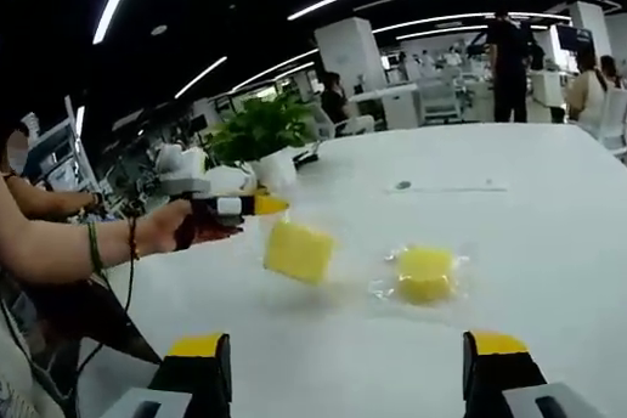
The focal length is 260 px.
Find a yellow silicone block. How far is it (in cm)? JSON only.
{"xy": [298, 250], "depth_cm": 35.8}
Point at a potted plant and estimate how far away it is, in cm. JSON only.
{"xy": [275, 143], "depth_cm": 77.4}
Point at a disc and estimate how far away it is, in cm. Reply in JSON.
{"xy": [404, 185], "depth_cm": 63.0}
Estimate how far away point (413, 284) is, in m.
0.323
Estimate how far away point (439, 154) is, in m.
0.747
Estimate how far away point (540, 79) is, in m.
3.399
